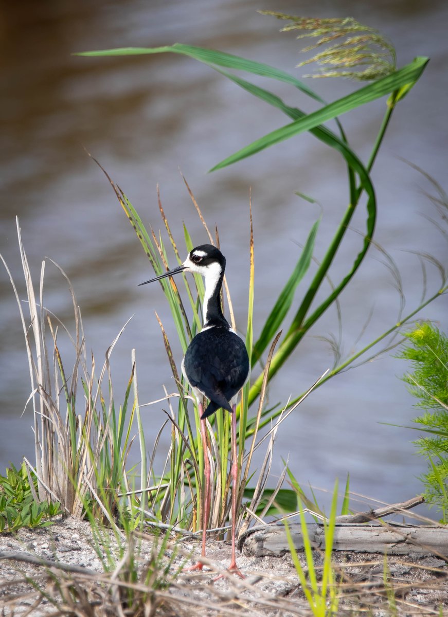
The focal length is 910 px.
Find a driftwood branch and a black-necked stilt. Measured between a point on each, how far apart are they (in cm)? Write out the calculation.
Driftwood branch: at (380, 511), depth ≈ 98.2 cm
Black-necked stilt: at (215, 370), depth ≈ 98.7 cm
Difference in the image plane ≈ 23.6 cm
Depth difference = 98.7 − 98.2 = 0.5 cm
Straight-line distance = √(difference in the image plane² + depth difference²) = √(23.6² + 0.5²) = 23.6 cm
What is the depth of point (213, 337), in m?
1.024
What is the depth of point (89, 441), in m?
1.057
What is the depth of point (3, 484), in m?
1.097
